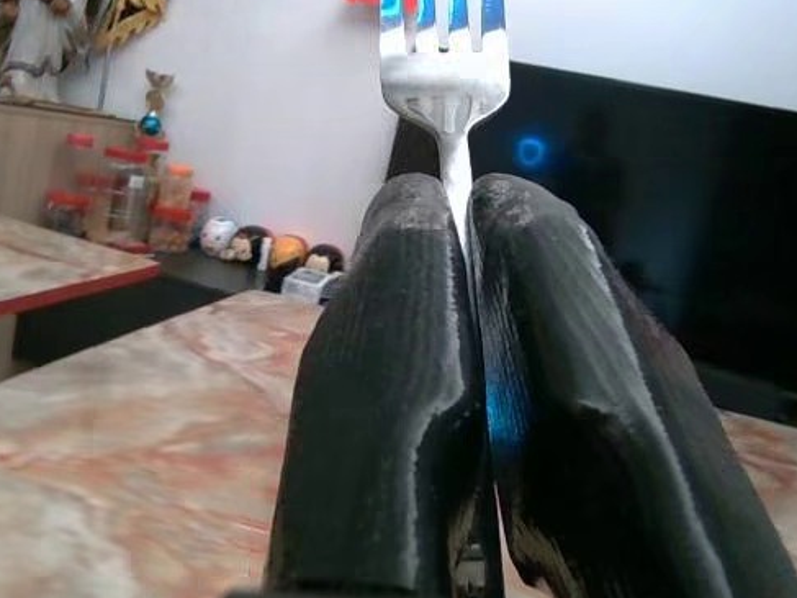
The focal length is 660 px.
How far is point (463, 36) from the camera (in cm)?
11.8
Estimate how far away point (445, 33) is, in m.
0.118
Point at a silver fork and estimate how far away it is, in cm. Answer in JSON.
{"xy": [444, 92], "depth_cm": 11.6}
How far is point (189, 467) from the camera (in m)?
0.451
